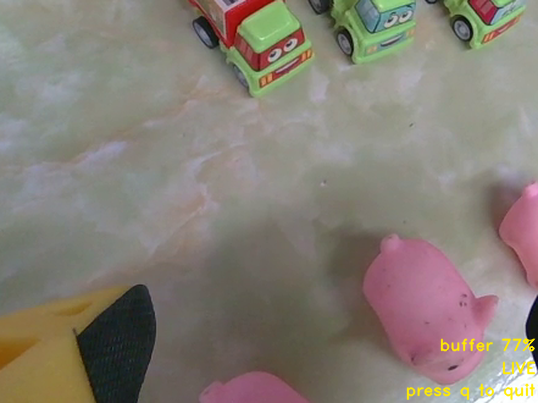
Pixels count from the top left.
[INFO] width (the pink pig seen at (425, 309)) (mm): 40
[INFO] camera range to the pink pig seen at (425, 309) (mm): 145
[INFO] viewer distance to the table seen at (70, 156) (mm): 167
